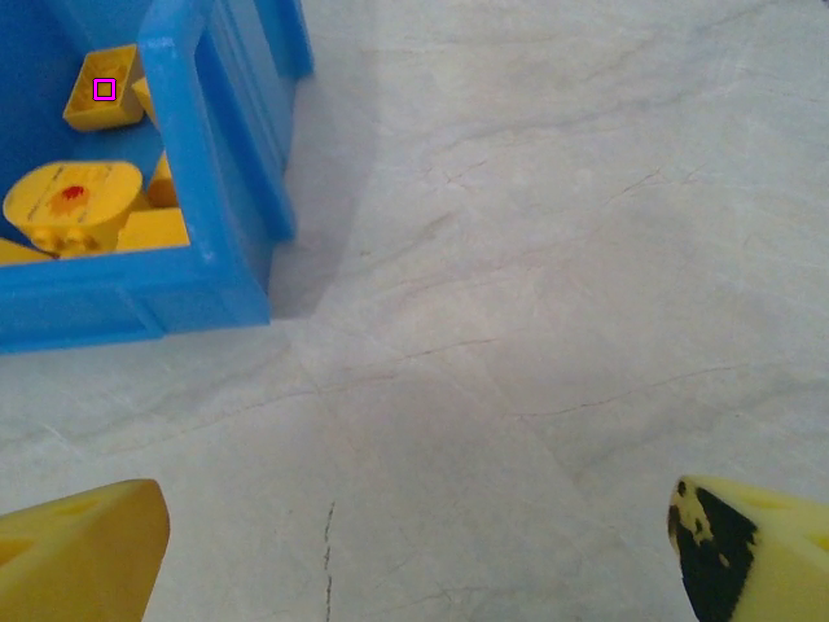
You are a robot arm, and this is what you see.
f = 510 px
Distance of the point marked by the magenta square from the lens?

11.4 in

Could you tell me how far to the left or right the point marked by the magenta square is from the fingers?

left: 7.0 in

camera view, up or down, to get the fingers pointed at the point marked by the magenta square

up

